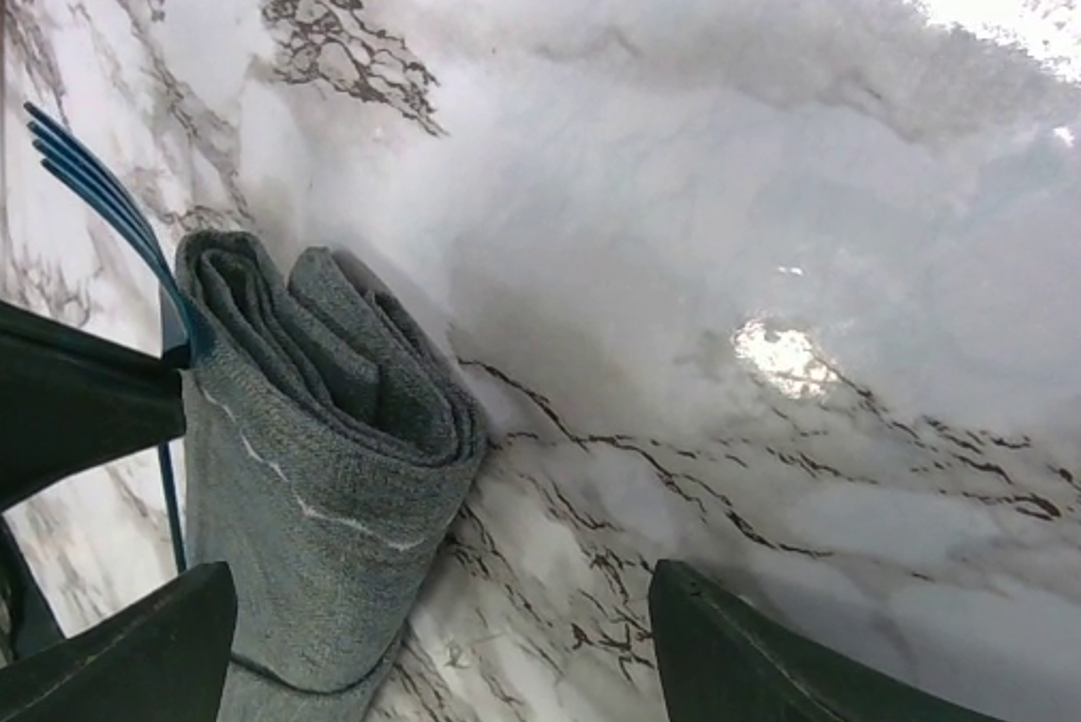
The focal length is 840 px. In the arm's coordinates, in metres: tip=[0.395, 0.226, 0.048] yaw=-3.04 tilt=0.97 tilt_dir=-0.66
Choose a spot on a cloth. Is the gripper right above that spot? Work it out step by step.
Cloth: at (337, 440)
Where the gripper would land: (558, 539)
Error right in the image: about -0.027 m
Error up in the image: about 0.022 m
Image right, in the arm's axes = (cos(yaw), sin(yaw)) = (cos(-3.04), sin(-3.04)) = (-0.995, -0.101)
Image up, in the arm's axes = (-sin(yaw), cos(yaw)) = (0.101, -0.995)
Move = error right * image right + error up * image up = -0.027 * (-0.995, -0.101) + 0.022 * (0.101, -0.995) = (0.029, -0.019) m
Target = tip + move = (0.395, 0.226) + (0.029, -0.019) = (0.424, 0.207) m
Length of the move = sqrt(0.029^2 + (-0.019)^2) = 0.035 m
Lined up (within 0.02 m)? 0.035 >= 0.02, so no
